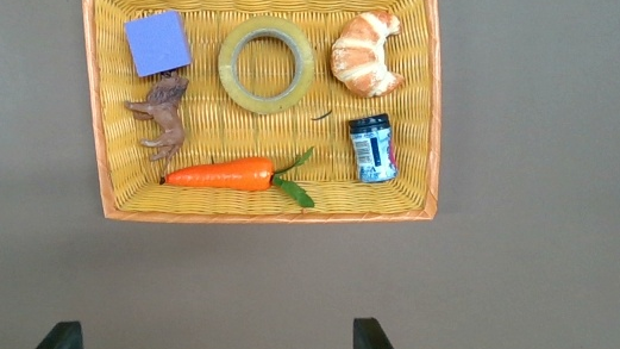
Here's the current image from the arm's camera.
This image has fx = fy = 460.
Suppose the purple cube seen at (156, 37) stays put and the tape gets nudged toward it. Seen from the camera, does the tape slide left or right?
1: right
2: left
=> 2
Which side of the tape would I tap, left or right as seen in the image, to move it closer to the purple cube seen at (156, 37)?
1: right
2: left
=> 1
